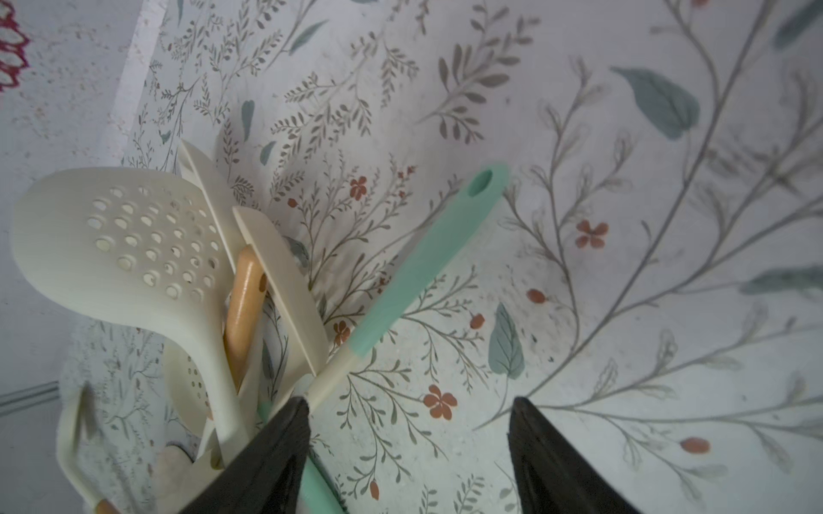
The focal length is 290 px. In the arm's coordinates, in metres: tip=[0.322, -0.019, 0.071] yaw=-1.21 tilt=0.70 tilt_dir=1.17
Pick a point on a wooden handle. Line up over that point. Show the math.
Wooden handle: at (250, 279)
Going straight down, the gripper lands at: (474, 355)
Offset right in the image ~ -0.127 m
Offset up in the image ~ 0.034 m
Image right, in the arm's axes = (cos(yaw), sin(yaw)) = (cos(-1.21), sin(-1.21)) = (0.353, -0.936)
Image up, in the arm's axes = (-sin(yaw), cos(yaw)) = (0.936, 0.353)
Move = offset right * image right + offset up * image up = -0.127 * (0.353, -0.936) + 0.034 * (0.936, 0.353) = (-0.013, 0.131) m
New position = tip + move = (0.322, -0.019) + (-0.013, 0.131) = (0.309, 0.112) m
Distance to move = sqrt((-0.013)**2 + 0.131**2) = 0.132 m
Lined up before the move (within 0.02 m)? 0.132 >= 0.02, so no
